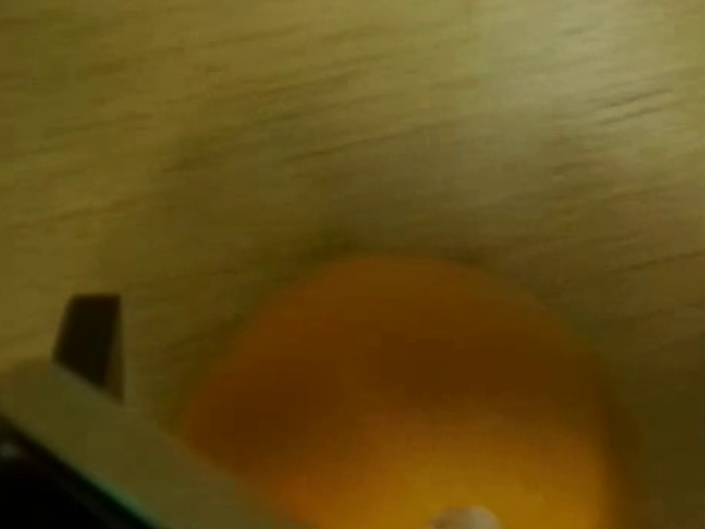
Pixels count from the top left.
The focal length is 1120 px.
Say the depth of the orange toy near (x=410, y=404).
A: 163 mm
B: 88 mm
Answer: A
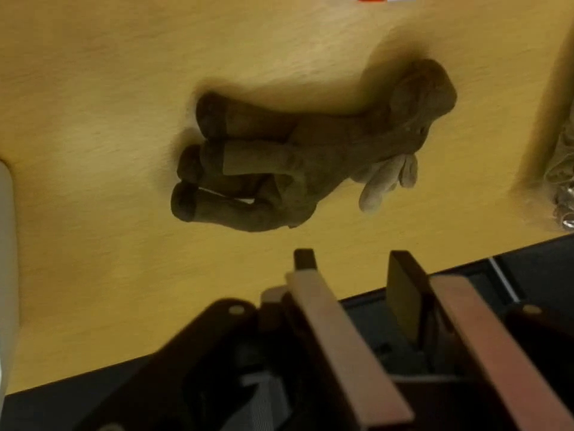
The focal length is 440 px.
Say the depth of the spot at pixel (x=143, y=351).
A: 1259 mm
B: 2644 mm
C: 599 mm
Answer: C
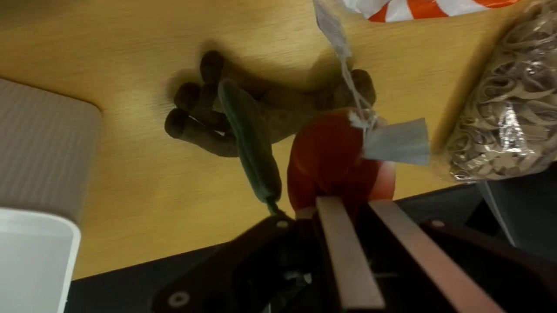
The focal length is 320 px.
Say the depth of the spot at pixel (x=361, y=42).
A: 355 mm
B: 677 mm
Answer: A
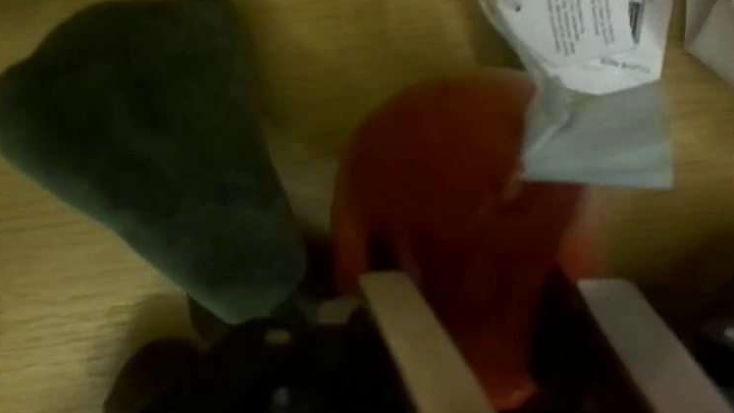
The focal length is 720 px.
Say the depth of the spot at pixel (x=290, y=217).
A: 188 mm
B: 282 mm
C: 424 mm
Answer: A
